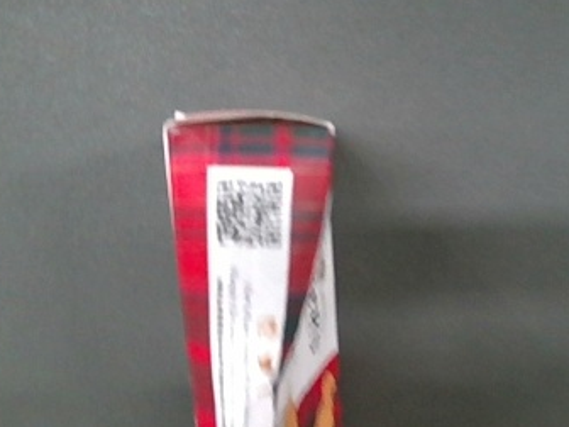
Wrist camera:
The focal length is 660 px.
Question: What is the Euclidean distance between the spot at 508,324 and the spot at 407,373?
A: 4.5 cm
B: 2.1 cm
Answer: A: 4.5 cm

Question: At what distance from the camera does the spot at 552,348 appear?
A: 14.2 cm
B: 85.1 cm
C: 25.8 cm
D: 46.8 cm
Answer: C: 25.8 cm

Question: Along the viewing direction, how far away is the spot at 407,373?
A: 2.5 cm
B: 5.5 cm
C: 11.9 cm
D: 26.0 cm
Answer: D: 26.0 cm

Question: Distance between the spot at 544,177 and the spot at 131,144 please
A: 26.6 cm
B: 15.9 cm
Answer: B: 15.9 cm

